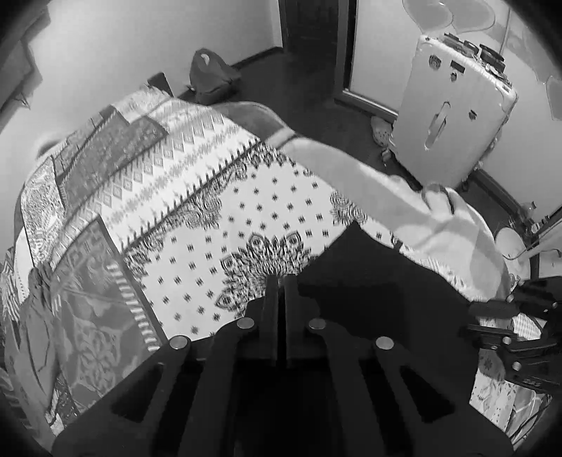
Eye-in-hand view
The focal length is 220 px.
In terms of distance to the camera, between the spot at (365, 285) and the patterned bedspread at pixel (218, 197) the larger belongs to the patterned bedspread at pixel (218, 197).
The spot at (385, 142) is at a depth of 91.8 centimeters.
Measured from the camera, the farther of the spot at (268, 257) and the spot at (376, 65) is the spot at (376, 65).
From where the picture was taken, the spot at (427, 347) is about 12.8 centimeters away.
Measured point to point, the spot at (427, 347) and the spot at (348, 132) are 108.7 centimeters apart.
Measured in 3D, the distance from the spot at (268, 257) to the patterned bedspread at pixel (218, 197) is 9.4 centimeters.
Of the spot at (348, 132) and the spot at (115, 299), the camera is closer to the spot at (115, 299).
